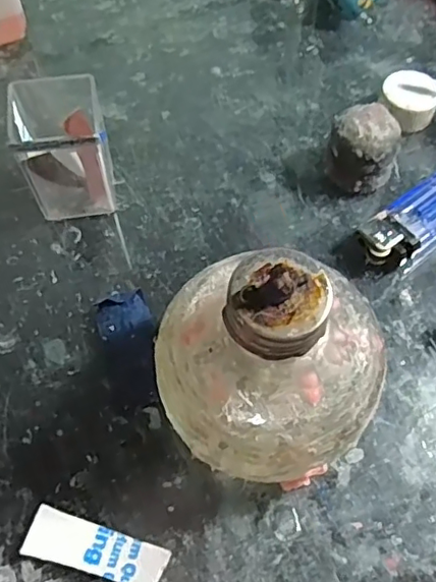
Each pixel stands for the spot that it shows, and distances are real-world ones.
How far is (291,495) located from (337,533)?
0.065ft

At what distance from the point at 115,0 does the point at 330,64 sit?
0.131 m

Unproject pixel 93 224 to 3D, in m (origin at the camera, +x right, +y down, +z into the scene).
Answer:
(-0.055, -0.030, 0.268)

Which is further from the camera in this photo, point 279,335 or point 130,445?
point 130,445

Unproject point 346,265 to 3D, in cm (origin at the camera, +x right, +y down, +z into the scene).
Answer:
(5.6, -1.1, 25.4)

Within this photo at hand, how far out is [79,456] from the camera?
0.707 ft

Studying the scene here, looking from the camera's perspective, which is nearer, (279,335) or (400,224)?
(279,335)

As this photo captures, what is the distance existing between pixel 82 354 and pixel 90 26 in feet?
0.658

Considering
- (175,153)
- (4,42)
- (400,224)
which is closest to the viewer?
(400,224)

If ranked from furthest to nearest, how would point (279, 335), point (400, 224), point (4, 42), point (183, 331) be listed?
point (4, 42) → point (400, 224) → point (183, 331) → point (279, 335)

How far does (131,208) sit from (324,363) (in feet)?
0.435

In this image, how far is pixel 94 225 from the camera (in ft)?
0.878

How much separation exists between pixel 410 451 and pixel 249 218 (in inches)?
4.79

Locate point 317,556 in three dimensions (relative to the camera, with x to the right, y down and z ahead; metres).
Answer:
(0.033, 0.089, 0.196)

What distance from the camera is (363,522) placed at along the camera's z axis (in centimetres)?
20.2

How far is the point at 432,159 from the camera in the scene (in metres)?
0.284

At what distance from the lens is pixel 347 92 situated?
0.310 m

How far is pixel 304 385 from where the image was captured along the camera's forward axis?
0.175m

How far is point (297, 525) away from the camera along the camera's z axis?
201 mm

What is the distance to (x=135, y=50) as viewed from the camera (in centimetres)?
32.7

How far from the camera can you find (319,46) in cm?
32.6

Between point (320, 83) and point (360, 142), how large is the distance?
0.243 feet

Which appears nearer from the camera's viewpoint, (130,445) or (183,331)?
(183,331)
